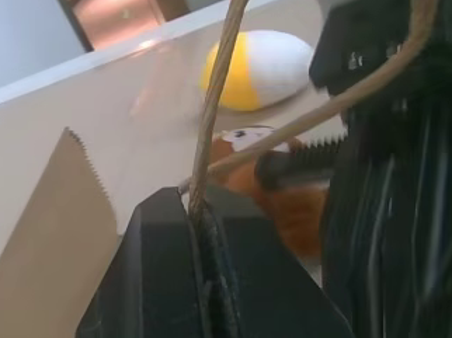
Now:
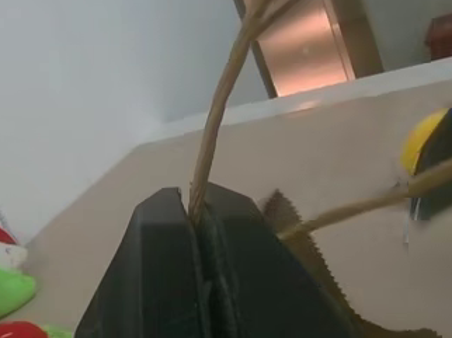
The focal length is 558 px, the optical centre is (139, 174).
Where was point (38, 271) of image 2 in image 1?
out of view
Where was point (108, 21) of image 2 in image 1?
out of view
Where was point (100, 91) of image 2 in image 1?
out of view
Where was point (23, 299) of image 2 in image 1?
out of view
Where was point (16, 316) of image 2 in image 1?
out of view
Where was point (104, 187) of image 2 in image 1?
out of view
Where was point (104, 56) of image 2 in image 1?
out of view
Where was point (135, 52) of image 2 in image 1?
out of view
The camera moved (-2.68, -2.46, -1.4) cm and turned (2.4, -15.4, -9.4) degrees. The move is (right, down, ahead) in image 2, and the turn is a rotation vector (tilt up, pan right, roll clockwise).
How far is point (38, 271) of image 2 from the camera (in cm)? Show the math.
Same point in image 1: out of view, so can't triangulate
Estimated depth ≈ 63.4 cm
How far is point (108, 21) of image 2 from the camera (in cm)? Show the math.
Same point in image 1: out of view, so can't triangulate
Estimated depth ≈ 92.5 cm
